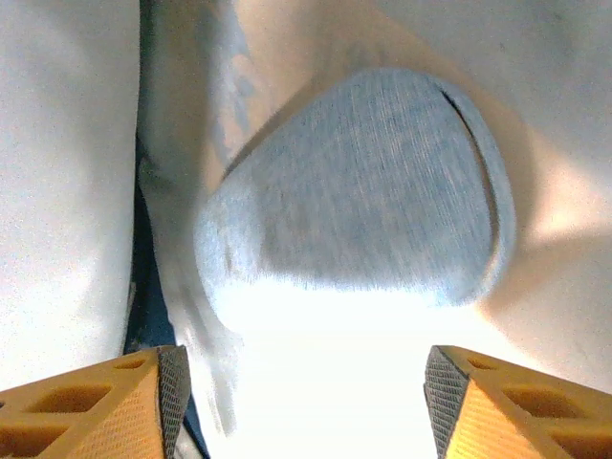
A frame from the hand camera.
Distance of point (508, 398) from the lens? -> 6.8 centimetres
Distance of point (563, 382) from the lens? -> 7.1 centimetres
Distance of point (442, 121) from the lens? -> 10.8 centimetres
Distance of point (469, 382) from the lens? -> 7.2 centimetres
